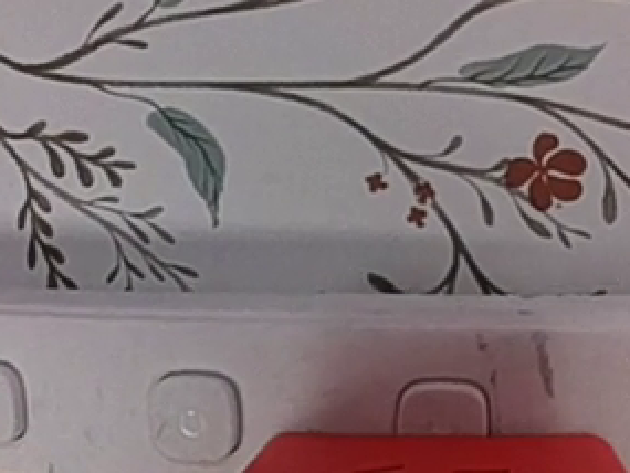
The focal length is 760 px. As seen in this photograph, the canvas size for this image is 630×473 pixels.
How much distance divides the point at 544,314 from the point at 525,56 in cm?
5.5

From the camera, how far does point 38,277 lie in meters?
0.16

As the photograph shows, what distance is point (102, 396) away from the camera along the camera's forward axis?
0.13 meters

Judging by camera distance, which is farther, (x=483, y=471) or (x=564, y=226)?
(x=564, y=226)

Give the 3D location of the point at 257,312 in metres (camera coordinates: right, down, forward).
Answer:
(-0.010, 0.013, 0.124)

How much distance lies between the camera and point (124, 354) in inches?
4.99

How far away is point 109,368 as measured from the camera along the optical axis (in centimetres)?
12.7

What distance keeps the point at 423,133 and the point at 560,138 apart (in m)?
0.03

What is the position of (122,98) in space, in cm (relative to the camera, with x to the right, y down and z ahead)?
(-4.1, -2.9, 15.7)

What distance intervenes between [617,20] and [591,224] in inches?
1.67

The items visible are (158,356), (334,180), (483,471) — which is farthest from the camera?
(334,180)

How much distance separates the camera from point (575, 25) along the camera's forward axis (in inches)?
5.59

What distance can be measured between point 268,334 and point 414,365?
0.080 ft

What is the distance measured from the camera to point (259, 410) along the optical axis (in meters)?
0.12

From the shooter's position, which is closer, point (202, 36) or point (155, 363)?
point (155, 363)

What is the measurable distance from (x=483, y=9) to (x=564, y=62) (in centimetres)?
2.0

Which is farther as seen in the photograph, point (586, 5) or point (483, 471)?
point (586, 5)

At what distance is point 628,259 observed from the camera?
0.14 metres

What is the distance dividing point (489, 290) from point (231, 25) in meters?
0.08

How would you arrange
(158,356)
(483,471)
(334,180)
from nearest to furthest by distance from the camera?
(483,471) → (158,356) → (334,180)

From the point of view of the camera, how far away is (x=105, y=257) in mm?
159

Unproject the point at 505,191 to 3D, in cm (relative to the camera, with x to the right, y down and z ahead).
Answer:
(3.7, -0.9, 14.5)

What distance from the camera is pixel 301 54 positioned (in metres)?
0.15
